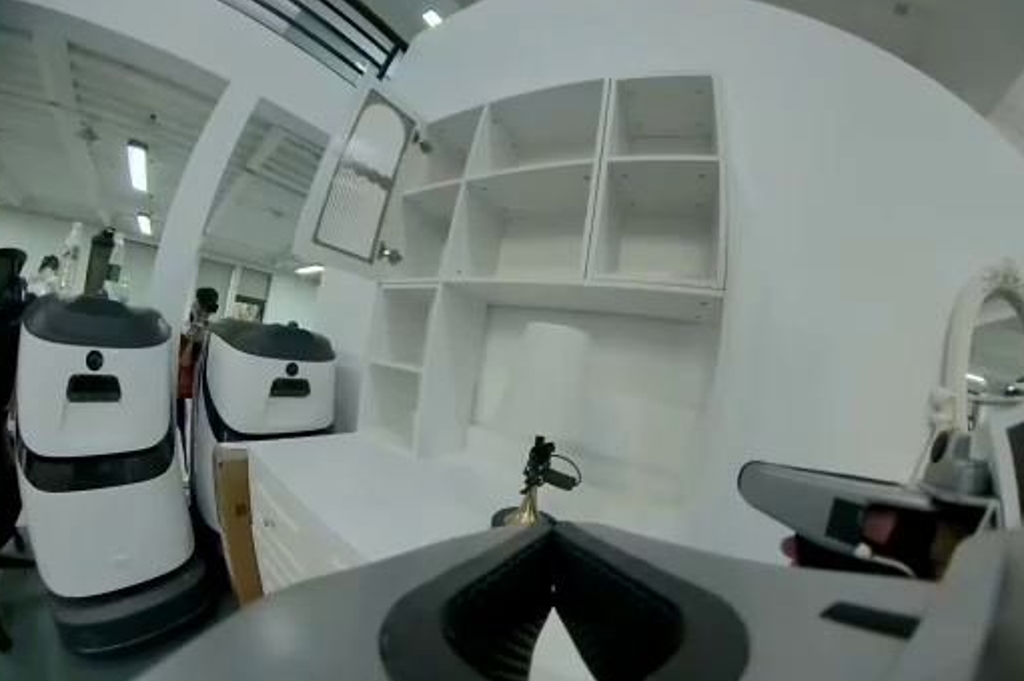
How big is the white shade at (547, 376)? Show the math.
Real size ~ 17.2 cm
Opposite edges: (537, 432), (558, 324)
Size in the image = sqrt((558 - 537)**2 + (432 - 324)**2) = 110 px
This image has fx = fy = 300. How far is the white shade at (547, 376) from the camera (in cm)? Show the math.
Distance from the camera = focal length * real size / size in the image = 300 * 17.2 / 110 = 46.9 cm
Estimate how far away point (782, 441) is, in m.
0.674
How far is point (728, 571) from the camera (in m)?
0.067
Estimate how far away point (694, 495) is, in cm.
75.0
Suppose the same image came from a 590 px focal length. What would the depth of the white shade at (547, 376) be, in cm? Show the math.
Distance from the camera = focal length * real size / size in the image = 590 * 17.2 / 110 = 92.3 cm
